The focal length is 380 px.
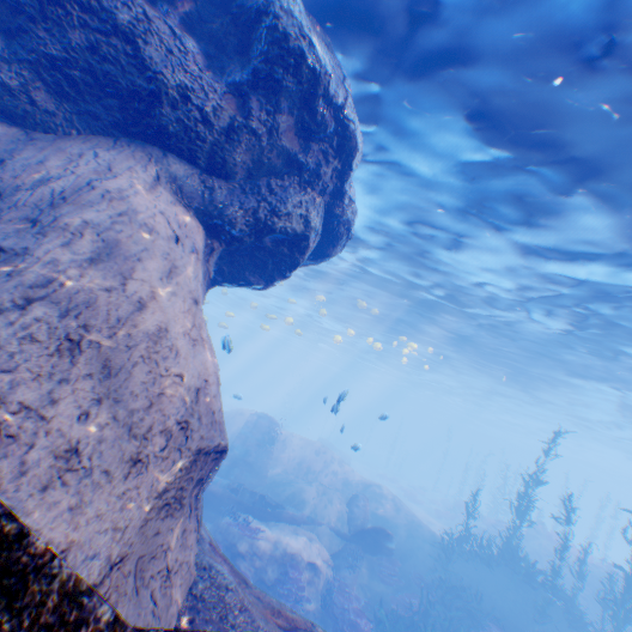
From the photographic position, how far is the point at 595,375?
20.6 m

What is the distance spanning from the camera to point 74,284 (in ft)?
14.1

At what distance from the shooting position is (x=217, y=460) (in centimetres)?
573

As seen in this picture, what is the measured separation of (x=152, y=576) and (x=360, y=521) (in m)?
15.0

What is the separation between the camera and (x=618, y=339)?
15.4 m

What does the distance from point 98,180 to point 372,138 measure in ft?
23.0

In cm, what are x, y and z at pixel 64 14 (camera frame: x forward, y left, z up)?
(517, 320, 380)

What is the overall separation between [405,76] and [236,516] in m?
15.2

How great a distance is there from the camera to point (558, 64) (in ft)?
21.7

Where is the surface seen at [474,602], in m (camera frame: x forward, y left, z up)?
(14.52, -6.35, -11.49)

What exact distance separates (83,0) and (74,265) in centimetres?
350

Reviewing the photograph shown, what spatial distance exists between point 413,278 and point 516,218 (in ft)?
23.4

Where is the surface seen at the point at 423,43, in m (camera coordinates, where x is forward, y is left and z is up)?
(7.23, -1.94, 4.89)

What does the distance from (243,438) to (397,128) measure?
17319mm

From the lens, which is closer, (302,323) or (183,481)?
(183,481)

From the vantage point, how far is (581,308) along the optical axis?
14161 millimetres

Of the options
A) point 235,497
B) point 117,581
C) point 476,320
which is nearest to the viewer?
point 117,581

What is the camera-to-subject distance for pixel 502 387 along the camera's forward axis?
110ft

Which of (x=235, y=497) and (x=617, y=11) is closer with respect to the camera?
(x=617, y=11)

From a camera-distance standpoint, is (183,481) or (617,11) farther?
(617,11)

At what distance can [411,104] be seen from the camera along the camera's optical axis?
8603mm

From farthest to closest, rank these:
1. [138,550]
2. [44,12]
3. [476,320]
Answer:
[476,320]
[44,12]
[138,550]

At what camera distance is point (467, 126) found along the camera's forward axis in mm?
8532
